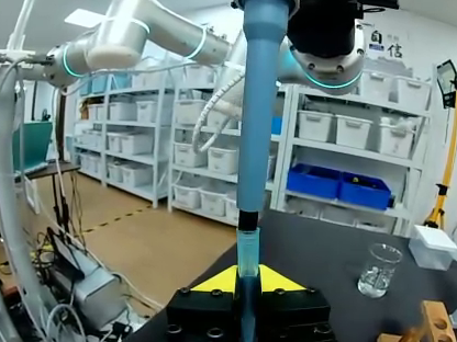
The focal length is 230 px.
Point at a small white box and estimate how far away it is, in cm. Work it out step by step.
Location: (314, 124)
Endpoints: (298, 124), (331, 128)
Apparent span = sqrt((331 - 298)**2 + (128 - 124)**2) = 33 px
Real span ~ 26.9 cm
Distance = focal length * real span / apparent span = 230 * 26.9 / 33 = 187.5 cm
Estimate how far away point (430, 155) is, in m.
1.790
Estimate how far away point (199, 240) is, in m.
1.968
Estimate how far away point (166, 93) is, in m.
2.357
